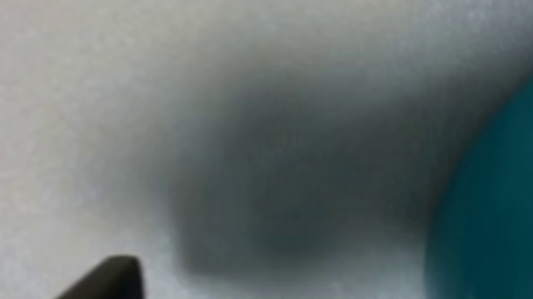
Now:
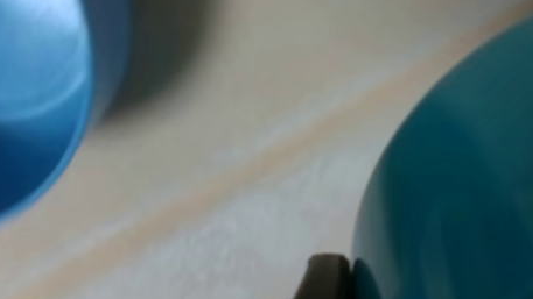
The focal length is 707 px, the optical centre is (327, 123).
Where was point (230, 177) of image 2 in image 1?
out of view
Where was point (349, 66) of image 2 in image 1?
out of view
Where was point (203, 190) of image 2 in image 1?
out of view
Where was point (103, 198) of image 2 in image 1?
out of view
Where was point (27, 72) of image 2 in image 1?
out of view
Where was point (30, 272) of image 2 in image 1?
out of view
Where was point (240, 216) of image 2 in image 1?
out of view
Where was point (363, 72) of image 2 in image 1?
out of view
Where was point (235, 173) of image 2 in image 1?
out of view
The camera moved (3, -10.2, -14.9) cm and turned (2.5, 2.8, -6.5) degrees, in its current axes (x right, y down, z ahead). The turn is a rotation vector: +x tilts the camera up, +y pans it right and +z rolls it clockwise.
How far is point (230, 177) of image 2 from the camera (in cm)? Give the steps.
Same point in image 1: out of view, so can't triangulate
Estimated depth: about 25.6 cm
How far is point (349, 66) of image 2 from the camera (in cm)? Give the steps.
Same point in image 1: out of view, so can't triangulate
Estimated depth: about 24.2 cm
